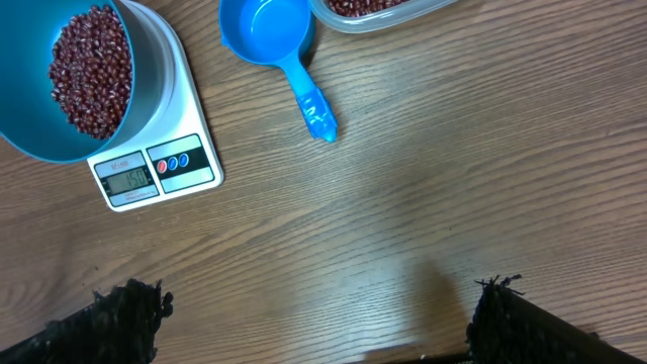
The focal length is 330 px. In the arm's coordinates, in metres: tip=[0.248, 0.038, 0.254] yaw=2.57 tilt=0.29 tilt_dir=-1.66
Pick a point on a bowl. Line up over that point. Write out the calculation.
Bowl: pixel (24, 101)
Going straight down, the gripper lands at: (356, 172)
Error right in the picture ≈ -0.324 m
Error up in the picture ≈ 0.073 m
Picture right, in the arm's axes = (cos(yaw), sin(yaw)) = (cos(2.57), sin(2.57)) = (-0.841, 0.541)
Picture up, in the arm's axes = (-sin(yaw), cos(yaw)) = (-0.541, -0.841)
Move = error right × picture right + error up × picture up = -0.324 × (-0.841, 0.541) + 0.073 × (-0.541, -0.841) = (0.233, -0.237) m
Goal = tip + move = (0.248, 0.038) + (0.233, -0.237) = (0.481, -0.199) m
Length of the move = √(0.233² + (-0.237)²) = 0.332 m
Lined up already (within 0.02 m)? 0.332 ≥ 0.02, so no
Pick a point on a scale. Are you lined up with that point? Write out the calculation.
Scale: pixel (178, 101)
Going straight down, the gripper lands at: (356, 172)
Error right in the picture ≈ -0.189 m
Error up in the picture ≈ 0.075 m
Picture right, in the arm's axes = (cos(yaw), sin(yaw)) = (cos(2.57), sin(2.57)) = (-0.841, 0.541)
Picture up, in the arm's axes = (-sin(yaw), cos(yaw)) = (-0.541, -0.841)
Move = error right × picture right + error up × picture up = -0.189 × (-0.841, 0.541) + 0.075 × (-0.541, -0.841) = (0.118, -0.165) m
Goal = tip + move = (0.248, 0.038) + (0.118, -0.165) = (0.366, -0.127) m
Length of the move = √(0.118² + (-0.165)²) = 0.203 m
Lined up (within 0.02 m)? 0.203 ≥ 0.02, so no
